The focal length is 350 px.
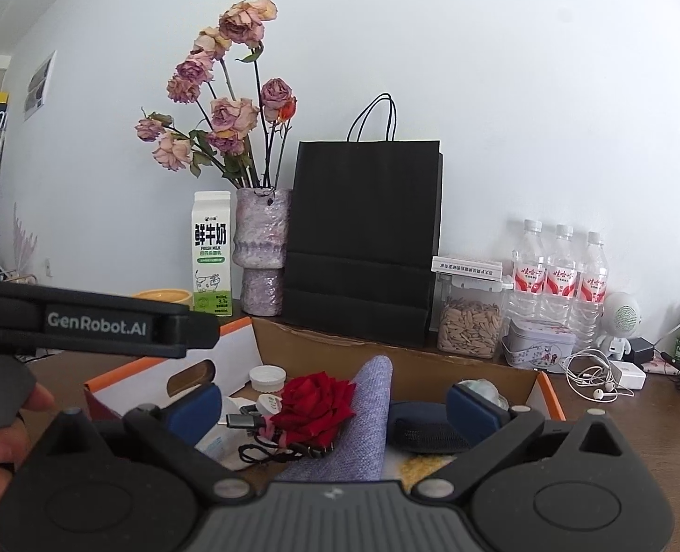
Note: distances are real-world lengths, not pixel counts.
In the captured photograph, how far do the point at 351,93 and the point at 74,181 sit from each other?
112.0cm

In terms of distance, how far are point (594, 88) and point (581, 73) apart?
0.123 ft

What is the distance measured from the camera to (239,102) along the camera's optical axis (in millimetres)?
509

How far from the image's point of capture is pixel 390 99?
0.58 metres

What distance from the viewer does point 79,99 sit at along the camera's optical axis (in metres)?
0.99

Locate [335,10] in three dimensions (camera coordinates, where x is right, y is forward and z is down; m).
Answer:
(-0.008, 0.612, -0.602)

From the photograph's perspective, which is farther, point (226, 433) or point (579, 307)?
point (579, 307)

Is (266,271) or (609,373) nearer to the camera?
(609,373)

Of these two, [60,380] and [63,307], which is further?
[60,380]

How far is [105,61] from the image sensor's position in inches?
35.81

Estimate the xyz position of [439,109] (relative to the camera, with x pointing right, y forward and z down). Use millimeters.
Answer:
(185, 580, -316)

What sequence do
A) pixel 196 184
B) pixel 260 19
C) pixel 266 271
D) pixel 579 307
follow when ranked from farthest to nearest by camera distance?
pixel 196 184, pixel 266 271, pixel 579 307, pixel 260 19

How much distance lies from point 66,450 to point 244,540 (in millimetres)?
57

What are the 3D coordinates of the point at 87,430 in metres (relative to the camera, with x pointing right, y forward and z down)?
(-0.062, 0.061, 0.036)

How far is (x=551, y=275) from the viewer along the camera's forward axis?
0.51 meters

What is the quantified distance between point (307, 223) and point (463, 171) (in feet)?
0.97

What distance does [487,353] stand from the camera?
494 mm

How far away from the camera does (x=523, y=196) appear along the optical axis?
0.55 metres

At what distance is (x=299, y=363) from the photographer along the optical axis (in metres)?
0.38

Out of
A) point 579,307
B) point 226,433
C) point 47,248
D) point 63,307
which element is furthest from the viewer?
point 47,248

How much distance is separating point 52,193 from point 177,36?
0.92 m

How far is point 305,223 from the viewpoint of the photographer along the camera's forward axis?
58.9cm

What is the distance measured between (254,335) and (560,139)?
0.61 meters
